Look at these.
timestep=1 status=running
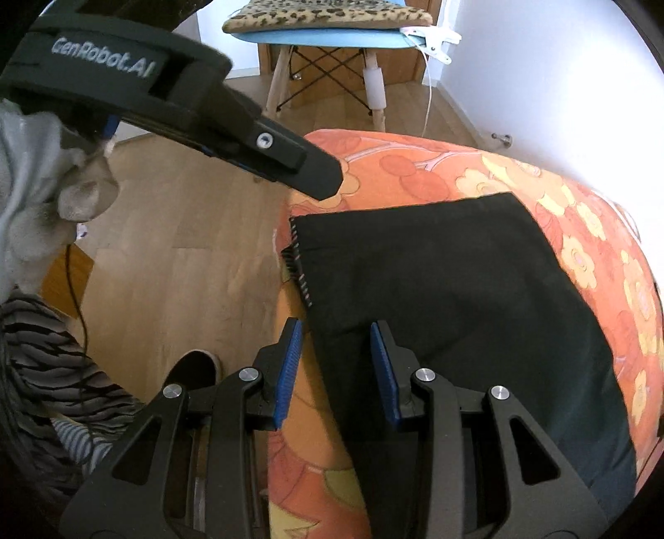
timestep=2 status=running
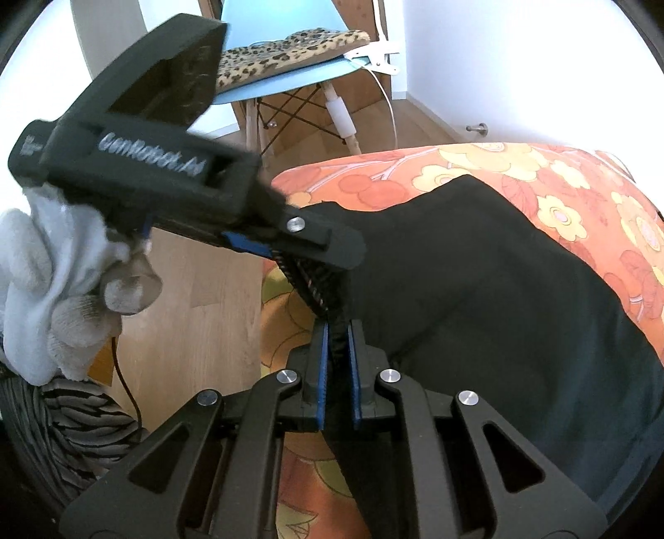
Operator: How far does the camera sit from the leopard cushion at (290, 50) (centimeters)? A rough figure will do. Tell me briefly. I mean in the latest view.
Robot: Its depth is about 37cm.
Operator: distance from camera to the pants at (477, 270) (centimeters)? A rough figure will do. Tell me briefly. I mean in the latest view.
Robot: Around 14cm.
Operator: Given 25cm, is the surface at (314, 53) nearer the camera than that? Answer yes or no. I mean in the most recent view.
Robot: no
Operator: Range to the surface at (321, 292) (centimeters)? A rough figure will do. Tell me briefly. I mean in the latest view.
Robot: Roughly 11cm from the viewpoint.
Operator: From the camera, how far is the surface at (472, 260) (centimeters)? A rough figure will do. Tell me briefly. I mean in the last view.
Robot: 14cm.
